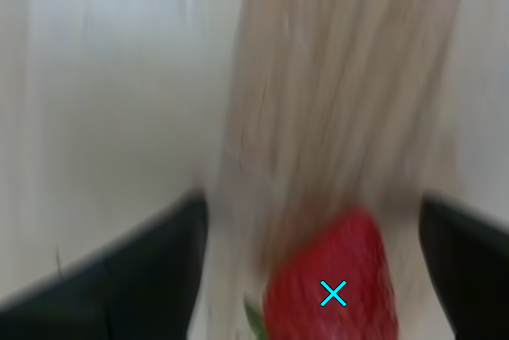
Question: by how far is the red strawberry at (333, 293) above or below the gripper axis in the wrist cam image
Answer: down 1.2 centimetres

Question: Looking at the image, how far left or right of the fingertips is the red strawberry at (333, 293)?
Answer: right 0.5 centimetres

